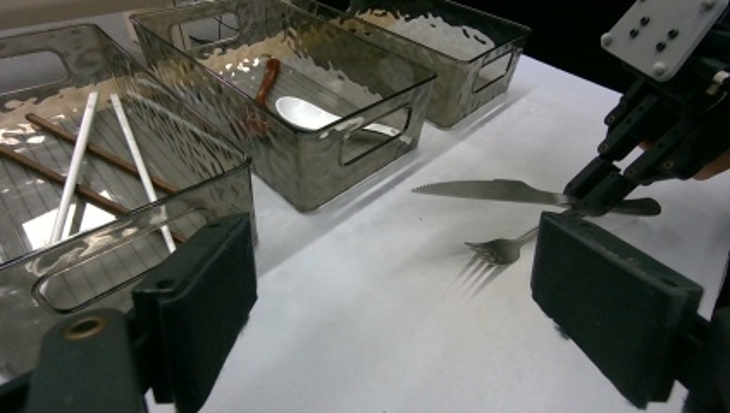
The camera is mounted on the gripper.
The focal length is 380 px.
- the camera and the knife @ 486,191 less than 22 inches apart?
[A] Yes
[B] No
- [A]
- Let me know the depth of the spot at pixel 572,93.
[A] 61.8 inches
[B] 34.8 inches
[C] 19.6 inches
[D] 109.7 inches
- [C]
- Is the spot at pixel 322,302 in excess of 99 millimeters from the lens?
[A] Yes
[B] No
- [A]
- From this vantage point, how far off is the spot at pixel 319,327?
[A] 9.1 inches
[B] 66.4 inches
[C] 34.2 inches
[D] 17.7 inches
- [A]
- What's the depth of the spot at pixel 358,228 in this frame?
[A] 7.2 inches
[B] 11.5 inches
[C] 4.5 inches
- [B]
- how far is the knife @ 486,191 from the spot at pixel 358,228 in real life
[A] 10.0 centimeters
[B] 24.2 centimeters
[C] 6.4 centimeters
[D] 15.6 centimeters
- [A]
